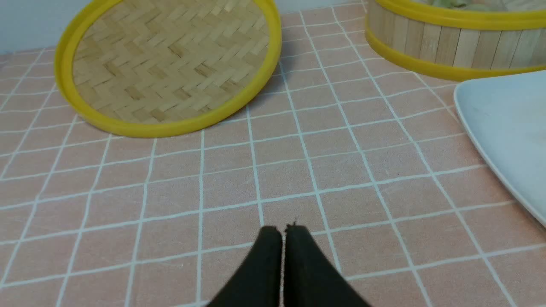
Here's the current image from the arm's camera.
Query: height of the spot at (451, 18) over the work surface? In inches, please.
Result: 2.6 inches.
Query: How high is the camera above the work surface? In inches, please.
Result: 9.2 inches.
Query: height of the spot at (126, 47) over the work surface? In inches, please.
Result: 1.3 inches.
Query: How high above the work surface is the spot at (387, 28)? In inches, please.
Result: 1.4 inches.
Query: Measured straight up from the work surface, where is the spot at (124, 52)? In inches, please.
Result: 1.2 inches.
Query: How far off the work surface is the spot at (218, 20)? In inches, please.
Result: 1.6 inches.
